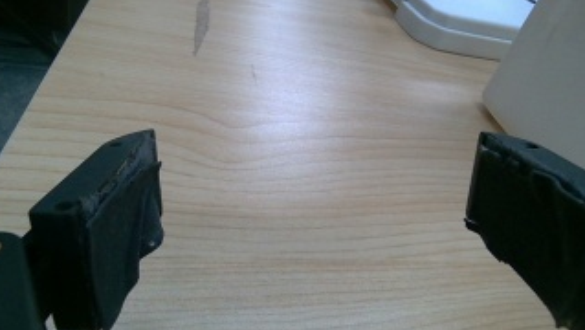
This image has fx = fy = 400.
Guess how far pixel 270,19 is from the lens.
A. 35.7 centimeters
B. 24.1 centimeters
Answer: A
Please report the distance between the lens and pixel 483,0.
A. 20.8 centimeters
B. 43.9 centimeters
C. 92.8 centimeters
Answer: B
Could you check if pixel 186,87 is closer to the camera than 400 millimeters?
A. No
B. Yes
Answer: B
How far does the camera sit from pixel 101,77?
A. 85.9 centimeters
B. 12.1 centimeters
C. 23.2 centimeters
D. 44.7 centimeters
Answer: C
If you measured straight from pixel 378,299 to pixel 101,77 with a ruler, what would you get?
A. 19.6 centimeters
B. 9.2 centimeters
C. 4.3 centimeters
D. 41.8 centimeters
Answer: A
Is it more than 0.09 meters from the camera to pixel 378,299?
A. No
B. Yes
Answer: B
